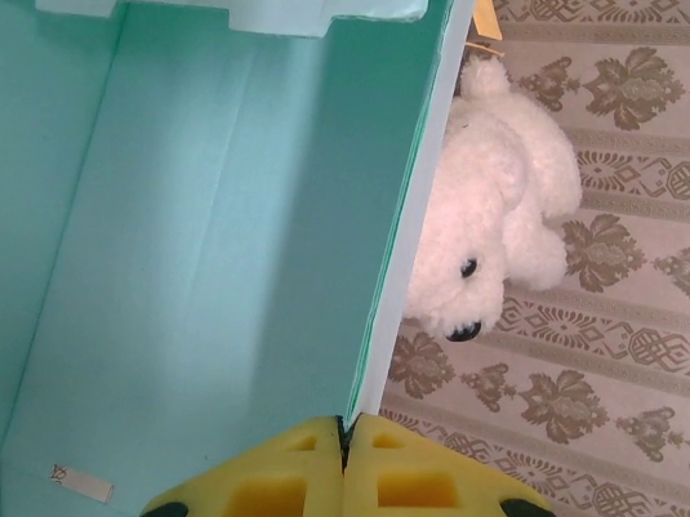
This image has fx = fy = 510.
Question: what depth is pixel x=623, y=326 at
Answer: 0.436 metres

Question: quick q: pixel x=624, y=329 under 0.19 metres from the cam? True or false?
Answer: false

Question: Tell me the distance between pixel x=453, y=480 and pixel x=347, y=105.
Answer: 0.087 metres

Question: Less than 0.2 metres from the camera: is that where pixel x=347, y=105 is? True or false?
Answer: true

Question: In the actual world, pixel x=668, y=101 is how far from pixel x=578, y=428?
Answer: 0.291 metres

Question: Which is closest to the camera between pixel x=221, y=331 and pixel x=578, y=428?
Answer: pixel x=221, y=331

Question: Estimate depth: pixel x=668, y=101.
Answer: 0.415 metres

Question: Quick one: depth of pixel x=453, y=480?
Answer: 0.069 metres

